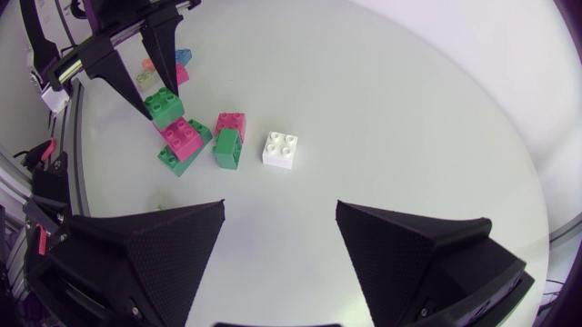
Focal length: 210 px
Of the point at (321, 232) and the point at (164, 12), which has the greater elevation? the point at (164, 12)
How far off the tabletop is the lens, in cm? 19.9 cm
